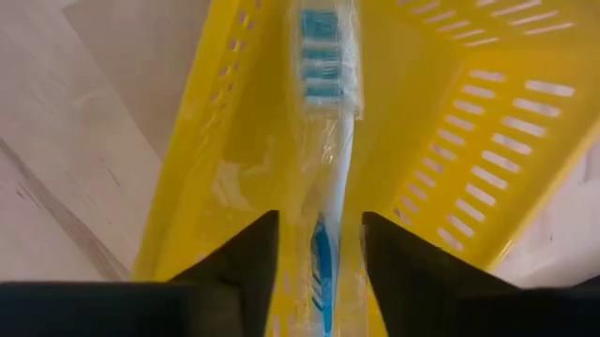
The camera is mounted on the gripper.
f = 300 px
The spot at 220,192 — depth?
Roughly 13.9 cm from the viewpoint.
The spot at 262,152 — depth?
Roughly 13.5 cm from the viewpoint.
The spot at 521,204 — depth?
Roughly 10.4 cm from the viewpoint.
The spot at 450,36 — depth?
Roughly 12.1 cm from the viewpoint.
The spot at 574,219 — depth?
Roughly 19.3 cm from the viewpoint.
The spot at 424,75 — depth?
Roughly 13.2 cm from the viewpoint.
